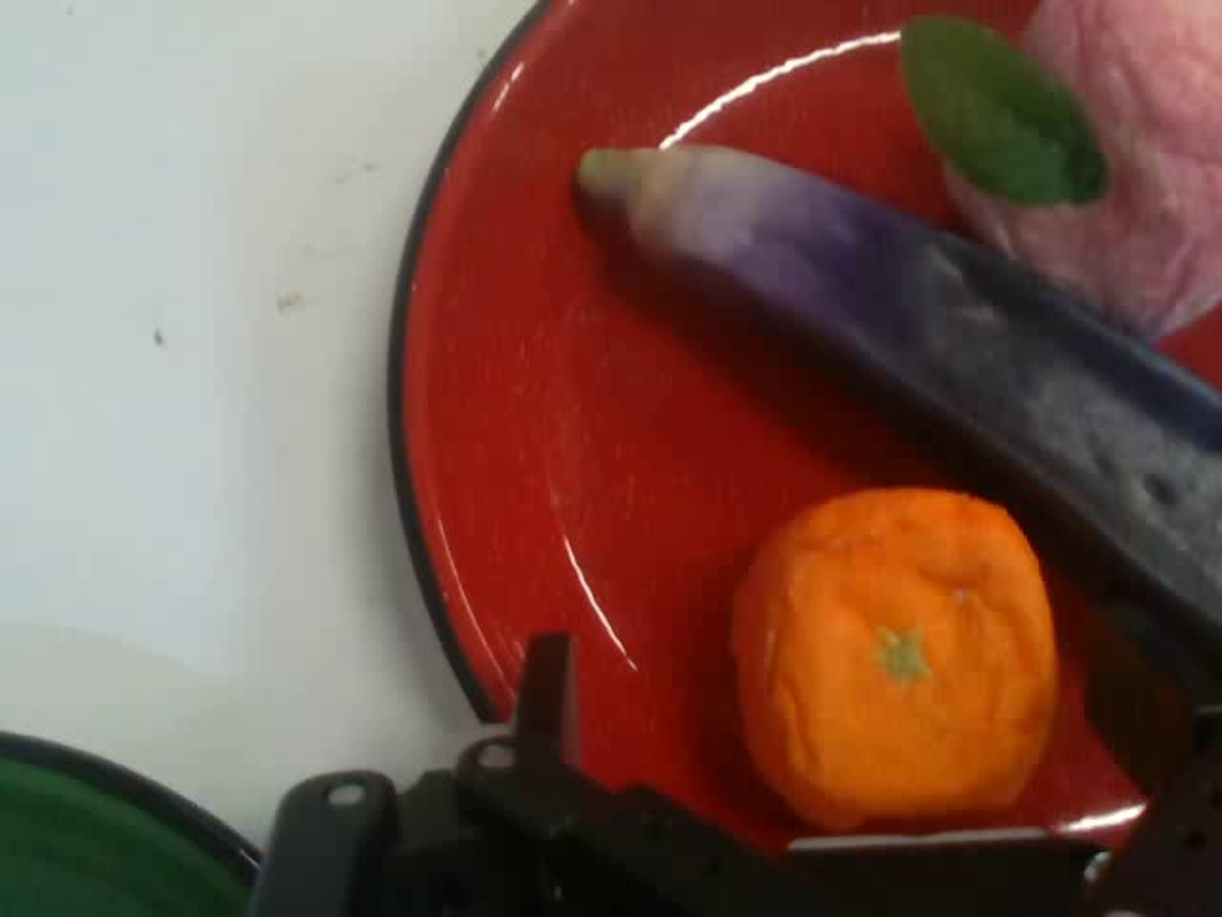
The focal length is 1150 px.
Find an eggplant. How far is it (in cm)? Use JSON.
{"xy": [1089, 419], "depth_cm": 20.9}
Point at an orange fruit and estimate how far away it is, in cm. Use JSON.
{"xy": [898, 644], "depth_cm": 18.9}
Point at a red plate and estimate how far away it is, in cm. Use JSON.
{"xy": [608, 438], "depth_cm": 24.6}
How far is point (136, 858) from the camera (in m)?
0.212
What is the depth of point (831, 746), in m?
0.187
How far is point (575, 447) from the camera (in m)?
0.244
